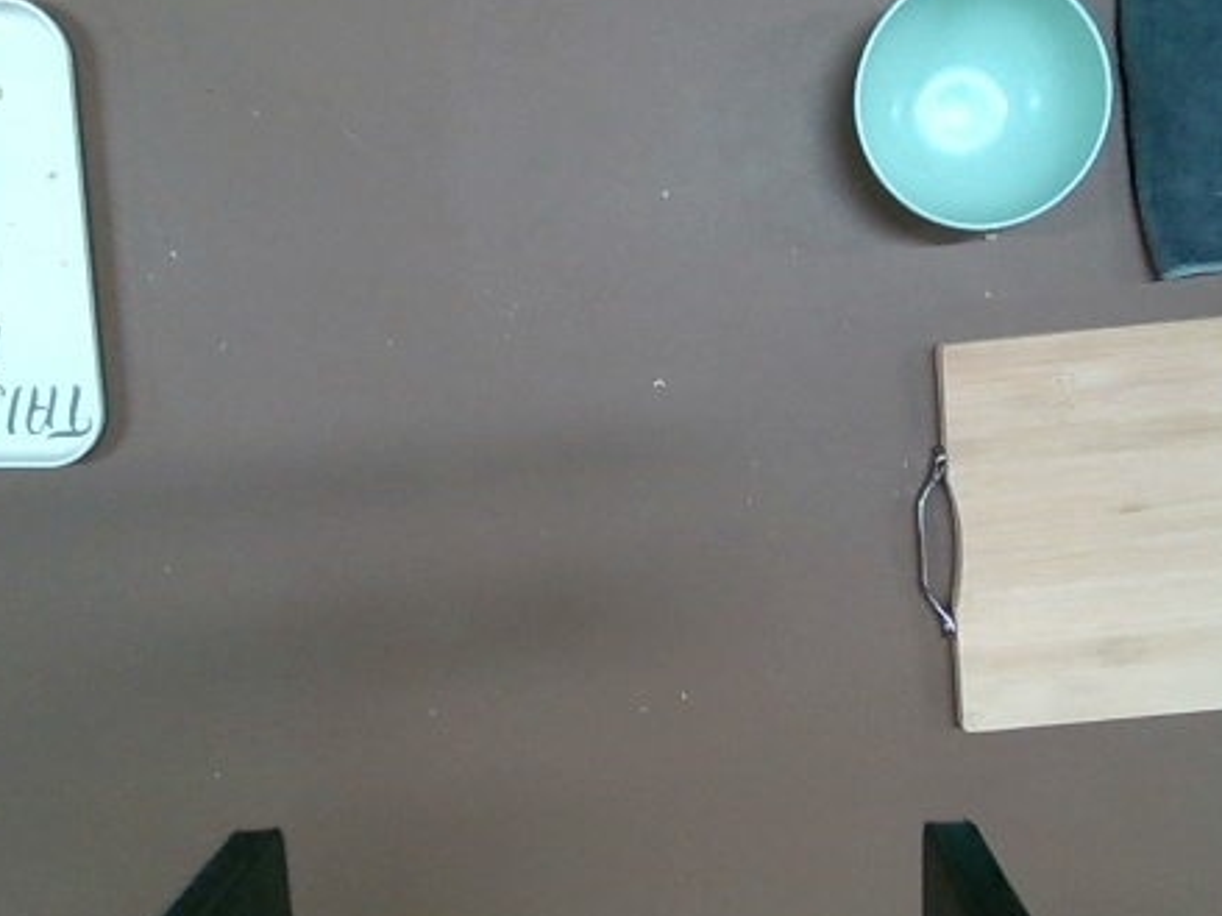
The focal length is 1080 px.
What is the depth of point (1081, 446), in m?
0.626
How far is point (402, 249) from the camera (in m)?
0.620
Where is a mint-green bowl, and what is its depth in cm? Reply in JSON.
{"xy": [986, 70], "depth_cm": 58.5}
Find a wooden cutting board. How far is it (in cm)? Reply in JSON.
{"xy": [1159, 530], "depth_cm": 63.4}
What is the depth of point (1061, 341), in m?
0.618
